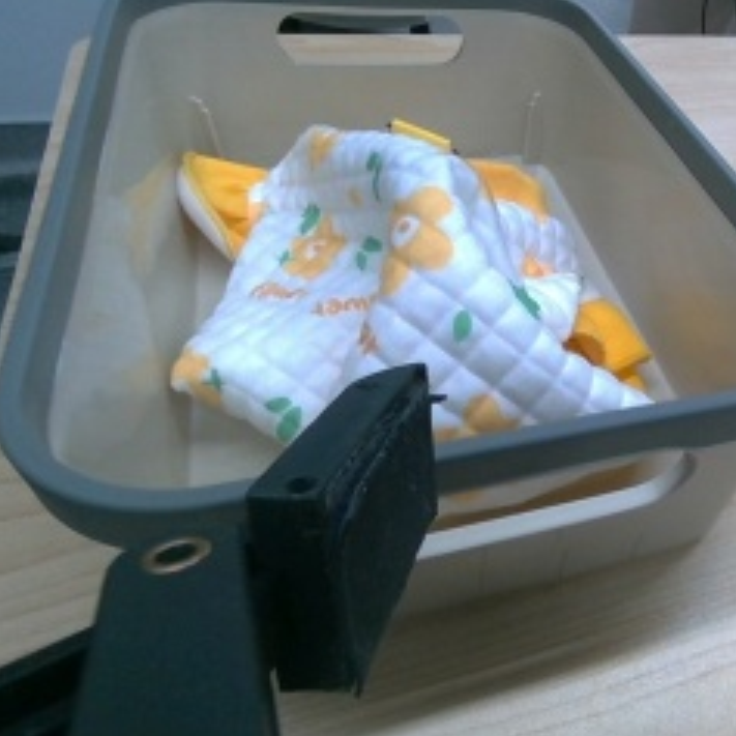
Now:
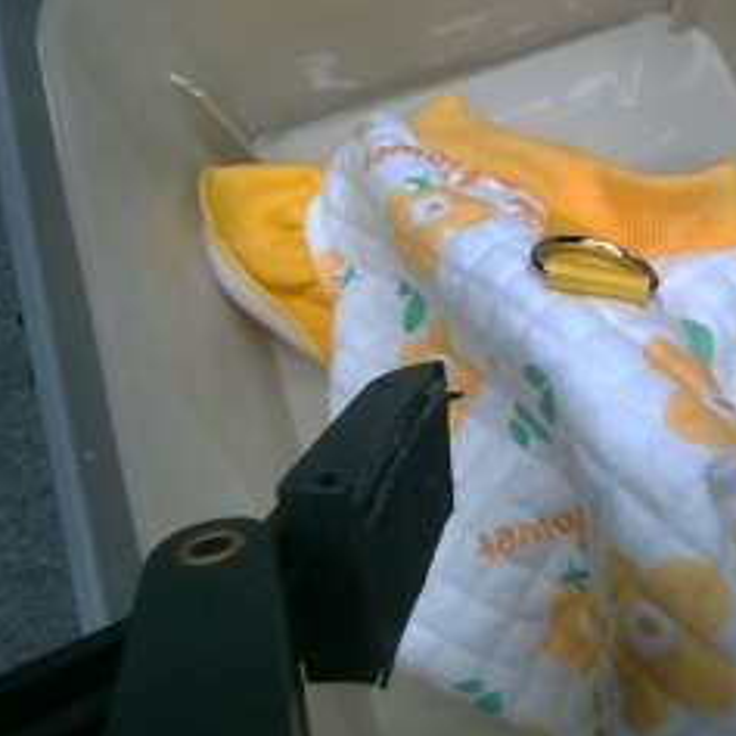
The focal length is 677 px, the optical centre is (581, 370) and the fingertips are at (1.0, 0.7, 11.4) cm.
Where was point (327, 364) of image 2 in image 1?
[237, 255]
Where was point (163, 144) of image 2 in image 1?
[172, 133]
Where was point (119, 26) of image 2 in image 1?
[175, 53]
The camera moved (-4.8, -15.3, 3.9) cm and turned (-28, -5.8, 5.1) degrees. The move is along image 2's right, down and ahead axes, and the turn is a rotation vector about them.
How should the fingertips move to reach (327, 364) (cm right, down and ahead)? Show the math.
Match in image 1: (237, 255)
Lens distortion: small
Without the rotation = (237, 255) rotated by (28, 5.8, -5.1) degrees = (229, -95)
Disparity in y = -95 − 364 = -459 px
Pixels from centre = -95 − 370 = -465 px
Depth = (focal length × move down − pixels from centre × move ahead) ÷ disparity = (677 × (-15.3) − (-465) × 3.9) ÷ (-459) = (-10358.1 − (-1813.5)) ÷ (-459) = -8544.6 ÷ (-459) = 18.6 cm
Right of the camera = (x − centre x) × depth ÷ focal length = (327 − 581) × 18.6 ÷ 677 = -7.0 cm
Down from the camera = (y − centre y) × depth ÷ focal length = (364 − 370) × 18.6 ÷ 677 = -0.2 cm
From the fingertips = (right, down, depth) − fingertips = (-7.0, -0.2, 18.6) − (1.0, 0.7, 11.4) = (-8.0, -0.9, 7.2) cm
Is that point where the fingertips would close? no
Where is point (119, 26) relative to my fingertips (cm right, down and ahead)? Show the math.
Match in image 1: (175, 53)
Lens distortion: small
Without the rotation = (175, 53) rotated by (28, 5.8, -5.1) degrees = (54, -414)
Disparity in y = -414 − 26 = -440 px
Pixels from centre = -414 − 370 = -784 px
Depth = (focal length × move down − pixels from centre × move ahead) ÷ disparity = (677 × (-15.3) − (-784) × 3.9) ÷ (-440) = (-10358.1 − (-3057.6)) ÷ (-440) = -7300.5 ÷ (-440) = 16.6 cm
Right of the camera ≈ -11.4 cm
Down from the camera ≈ -8.5 cm
From the fingertips = (right, down, depth) − fingertips = (-11.4, -8.5, 16.6) − (1.0, 0.7, 11.4) = (-12.4, -9.2, 5.2) cm
Is that point where the fingertips would close? no
